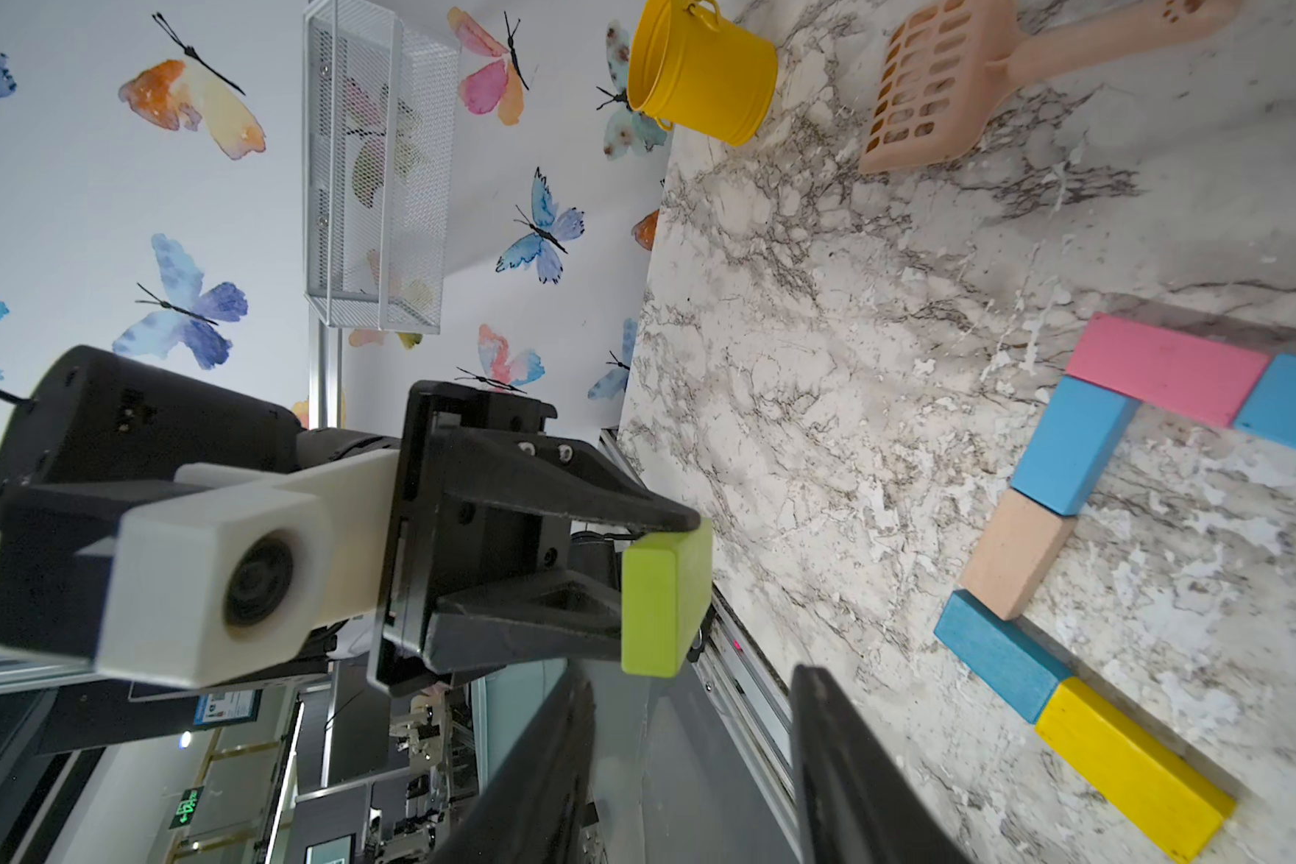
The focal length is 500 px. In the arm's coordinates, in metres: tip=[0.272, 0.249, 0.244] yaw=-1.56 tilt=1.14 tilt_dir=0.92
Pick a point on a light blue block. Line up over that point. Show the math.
Light blue block: pixel (1085, 417)
Spot straight below the gripper: (1166, 588)
Gap right in the image: about -0.017 m
Gap up in the image: about 0.070 m
Image right, in the arm's axes = (cos(yaw), sin(yaw)) = (cos(-1.56), sin(-1.56)) = (0.011, -1.000)
Image up, in the arm's axes = (-sin(yaw), cos(yaw)) = (1.000, 0.011)
Move = gap right * image right + gap up * image up = -0.017 * (0.011, -1.000) + 0.070 * (1.000, 0.011) = (0.070, 0.018) m
Goal = tip + move = (0.272, 0.249) + (0.070, 0.018) = (0.342, 0.267) m
Distance to move = sqrt(0.070^2 + 0.018^2) = 0.072 m
Lined up to begin with (within 0.02 m)? 0.072 >= 0.02, so no
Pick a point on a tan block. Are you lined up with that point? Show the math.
Tan block: pixel (1022, 537)
Spot straight below the gripper: (1166, 588)
Gap right in the image: about -0.049 m
Gap up in the image: about 0.017 m
Image right, in the arm's axes = (cos(yaw), sin(yaw)) = (cos(-1.56), sin(-1.56)) = (0.011, -1.000)
Image up, in the arm's axes = (-sin(yaw), cos(yaw)) = (1.000, 0.011)
Move = gap right * image right + gap up * image up = -0.049 * (0.011, -1.000) + 0.017 * (1.000, 0.011) = (0.016, 0.049) m
Goal = tip + move = (0.272, 0.249) + (0.016, 0.049) = (0.288, 0.298) m
Distance to move = sqrt(0.016^2 + 0.049^2) = 0.052 m
Lined up (within 0.02 m)? 0.052 >= 0.02, so no
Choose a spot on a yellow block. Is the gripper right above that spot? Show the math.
Yellow block: pixel (1159, 792)
Spot straight below the gripper: (1166, 588)
Gap right in the image: about -0.005 m
Gap up in the image: about -0.076 m
Image right, in the arm's axes = (cos(yaw), sin(yaw)) = (cos(-1.56), sin(-1.56)) = (0.011, -1.000)
Image up, in the arm's axes = (-sin(yaw), cos(yaw)) = (1.000, 0.011)
Move = gap right * image right + gap up * image up = -0.005 * (0.011, -1.000) + (-0.076) * (1.000, 0.011) = (-0.076, 0.004) m
Goal = tip + move = (0.272, 0.249) + (-0.076, 0.004) = (0.196, 0.253) m
Distance to move = sqrt((-0.076)^2 + 0.004^2) = 0.076 m
Lined up (within 0.02 m)? 0.076 >= 0.02, so no
